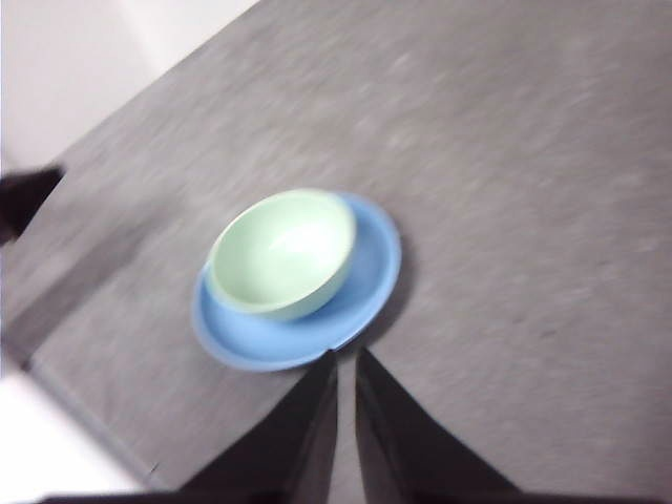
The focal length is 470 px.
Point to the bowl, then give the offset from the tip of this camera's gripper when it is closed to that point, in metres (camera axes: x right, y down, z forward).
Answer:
(280,253), offset (-0.066, -0.027, 0.357)

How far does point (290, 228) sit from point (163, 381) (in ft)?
0.611

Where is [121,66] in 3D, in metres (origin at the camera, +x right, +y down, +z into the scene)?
(-0.668, -0.551, 1.424)

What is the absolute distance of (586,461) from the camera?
1.020ft

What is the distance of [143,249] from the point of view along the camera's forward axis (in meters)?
0.562

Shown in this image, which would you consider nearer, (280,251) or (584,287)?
(584,287)

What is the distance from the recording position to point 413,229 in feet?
1.563

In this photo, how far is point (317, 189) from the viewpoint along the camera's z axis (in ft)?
1.816

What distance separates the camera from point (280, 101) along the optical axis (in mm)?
701

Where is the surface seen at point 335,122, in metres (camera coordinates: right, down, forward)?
(-0.012, -0.171, 0.632)

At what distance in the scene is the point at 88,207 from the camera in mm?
648

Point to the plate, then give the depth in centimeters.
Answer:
(373,278), 44.3 centimeters

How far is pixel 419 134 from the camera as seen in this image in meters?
0.570

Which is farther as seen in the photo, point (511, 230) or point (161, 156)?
point (161, 156)

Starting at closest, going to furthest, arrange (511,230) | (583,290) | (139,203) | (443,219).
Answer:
(583,290) → (511,230) → (443,219) → (139,203)

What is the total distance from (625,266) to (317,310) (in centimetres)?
26.3

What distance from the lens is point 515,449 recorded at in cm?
32.6

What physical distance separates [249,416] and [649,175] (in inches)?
16.60

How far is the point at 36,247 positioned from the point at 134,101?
329 millimetres
